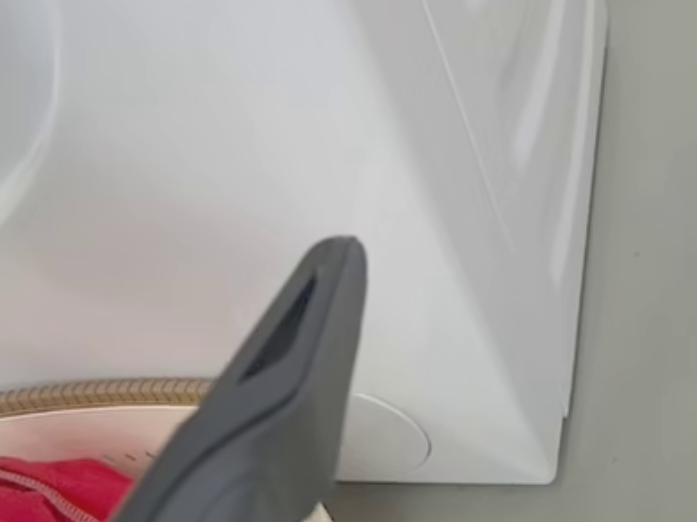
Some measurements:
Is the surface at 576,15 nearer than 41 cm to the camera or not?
No
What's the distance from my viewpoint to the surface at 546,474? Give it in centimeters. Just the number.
47.5
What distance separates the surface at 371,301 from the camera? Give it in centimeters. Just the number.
37.6
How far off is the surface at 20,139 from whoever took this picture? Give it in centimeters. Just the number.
36.5
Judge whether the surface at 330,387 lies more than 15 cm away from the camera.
No
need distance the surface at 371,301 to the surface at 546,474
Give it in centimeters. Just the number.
17.0
